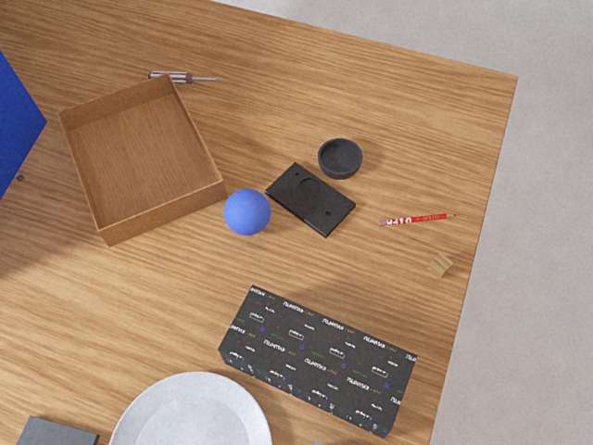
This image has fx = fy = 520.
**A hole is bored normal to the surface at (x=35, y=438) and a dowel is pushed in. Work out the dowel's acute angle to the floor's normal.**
about 0°

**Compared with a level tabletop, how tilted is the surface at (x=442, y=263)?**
about 1°

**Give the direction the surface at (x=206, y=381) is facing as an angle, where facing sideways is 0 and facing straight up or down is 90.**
about 63°

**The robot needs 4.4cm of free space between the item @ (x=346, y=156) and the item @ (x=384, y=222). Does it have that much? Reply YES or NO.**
YES

